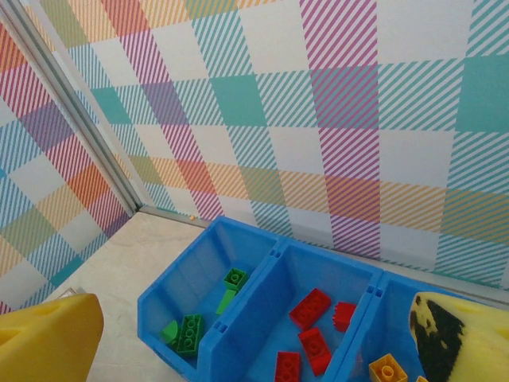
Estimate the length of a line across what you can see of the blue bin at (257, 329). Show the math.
True span ~ 14.7 cm
Edges: (241, 301), (346, 351)
Apparent span = sqrt((346 - 241)**2 + (351 - 301)**2) = 116 px
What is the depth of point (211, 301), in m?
0.576
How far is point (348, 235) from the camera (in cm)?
58.2
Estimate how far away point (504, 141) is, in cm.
35.6
